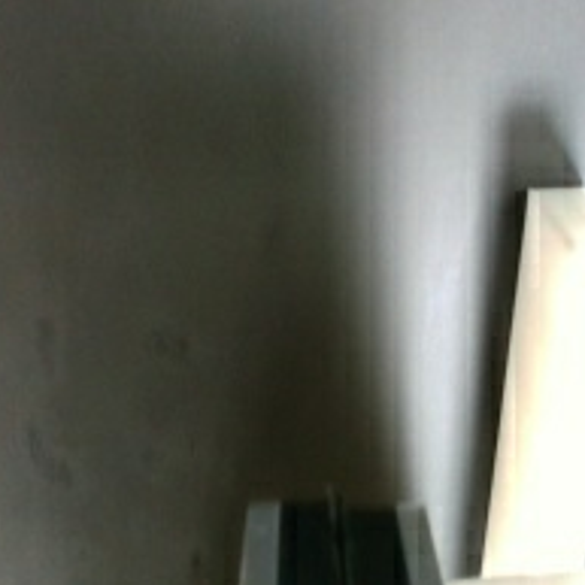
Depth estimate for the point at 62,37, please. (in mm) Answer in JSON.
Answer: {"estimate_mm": 143}
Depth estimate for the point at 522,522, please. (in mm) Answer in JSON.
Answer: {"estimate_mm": 168}
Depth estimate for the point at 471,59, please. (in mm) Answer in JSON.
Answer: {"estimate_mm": 149}
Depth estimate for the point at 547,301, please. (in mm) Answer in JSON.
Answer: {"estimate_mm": 150}
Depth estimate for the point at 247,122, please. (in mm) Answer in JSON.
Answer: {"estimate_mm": 152}
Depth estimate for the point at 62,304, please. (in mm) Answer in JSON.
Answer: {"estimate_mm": 166}
